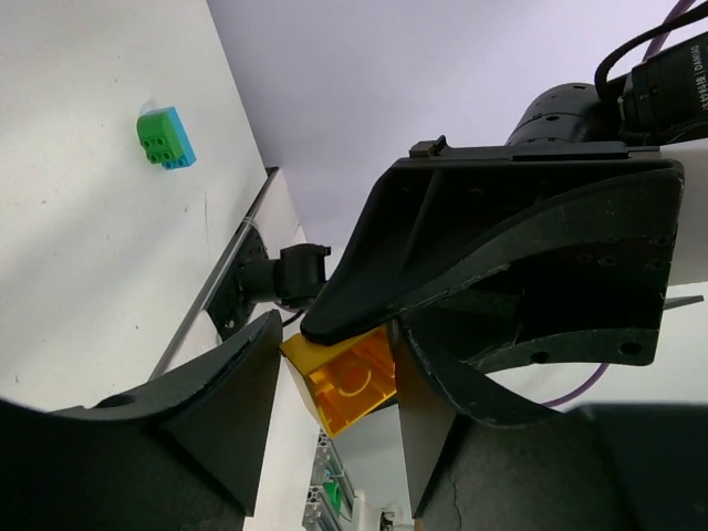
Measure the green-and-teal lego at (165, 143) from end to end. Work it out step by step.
Physical span ≈ 6.5 cm
Edges: (152, 110), (175, 169)
Span in the image = √((175 − 152)² + (169 − 110)²) = 63 px
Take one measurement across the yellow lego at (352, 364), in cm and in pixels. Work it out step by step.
Physical span ≈ 2.9 cm
Edges: (306, 390), (387, 346)
Span in the image = √((387 − 306)² + (390 − 346)²) = 92 px
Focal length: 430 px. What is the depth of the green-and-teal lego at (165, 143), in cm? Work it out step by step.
Depth = focal length × physical span ÷ span in the image = 430 × 6.5 ÷ 63 = 44.4 cm
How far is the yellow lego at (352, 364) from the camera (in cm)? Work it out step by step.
Depth = focal length × physical span ÷ span in the image = 430 × 2.9 ÷ 92 = 13.6 cm
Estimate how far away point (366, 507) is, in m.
1.15
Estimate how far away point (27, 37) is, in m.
0.34
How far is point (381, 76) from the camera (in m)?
0.71
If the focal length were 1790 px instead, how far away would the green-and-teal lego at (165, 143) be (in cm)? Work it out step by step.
Depth = focal length × physical span ÷ span in the image = 1790 × 6.5 ÷ 63 = 184.7 cm
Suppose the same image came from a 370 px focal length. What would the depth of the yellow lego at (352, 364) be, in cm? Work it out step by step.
Depth = focal length × physical span ÷ span in the image = 370 × 2.9 ÷ 92 = 11.7 cm
